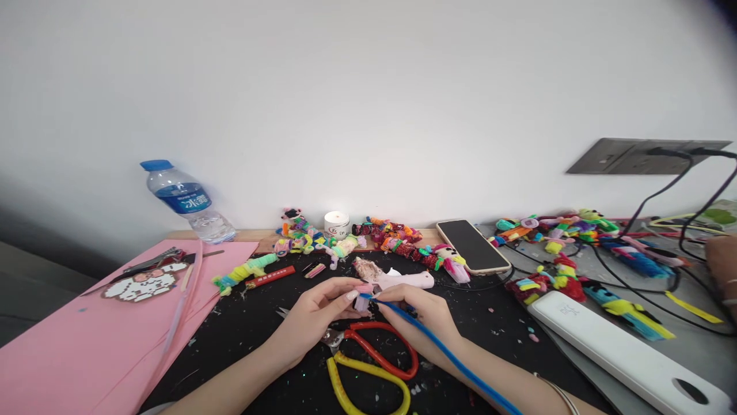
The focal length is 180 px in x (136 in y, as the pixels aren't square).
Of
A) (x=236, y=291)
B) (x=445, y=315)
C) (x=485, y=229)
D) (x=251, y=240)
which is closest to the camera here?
(x=445, y=315)

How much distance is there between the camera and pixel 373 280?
296 mm

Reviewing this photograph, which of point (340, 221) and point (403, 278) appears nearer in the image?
point (403, 278)

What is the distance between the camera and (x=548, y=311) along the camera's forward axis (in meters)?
0.263

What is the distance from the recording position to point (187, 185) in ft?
0.994

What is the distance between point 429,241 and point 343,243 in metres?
0.209

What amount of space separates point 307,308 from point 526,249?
0.462 meters

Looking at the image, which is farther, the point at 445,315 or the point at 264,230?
the point at 264,230

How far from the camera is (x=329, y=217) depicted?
0.384 m

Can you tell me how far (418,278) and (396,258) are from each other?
7.3cm

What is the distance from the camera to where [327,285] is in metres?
0.239

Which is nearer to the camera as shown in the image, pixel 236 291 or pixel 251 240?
pixel 236 291

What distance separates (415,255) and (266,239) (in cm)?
33.0

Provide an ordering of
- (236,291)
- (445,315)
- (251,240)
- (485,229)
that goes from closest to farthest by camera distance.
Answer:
(445,315) < (236,291) < (251,240) < (485,229)

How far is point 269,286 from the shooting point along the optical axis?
1.020ft

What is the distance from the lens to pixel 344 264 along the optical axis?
35.2 centimetres

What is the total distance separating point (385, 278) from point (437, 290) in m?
0.096

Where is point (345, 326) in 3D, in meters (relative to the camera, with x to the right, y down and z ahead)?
(-0.032, 0.219, 0.253)

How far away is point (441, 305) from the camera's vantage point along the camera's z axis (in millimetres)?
202

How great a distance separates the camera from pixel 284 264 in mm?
348

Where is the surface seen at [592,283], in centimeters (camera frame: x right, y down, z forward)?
(37.4, 16.8, 30.5)

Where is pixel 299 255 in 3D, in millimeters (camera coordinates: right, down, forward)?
(-142, 129, 371)

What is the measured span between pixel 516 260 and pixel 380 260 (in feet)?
0.926
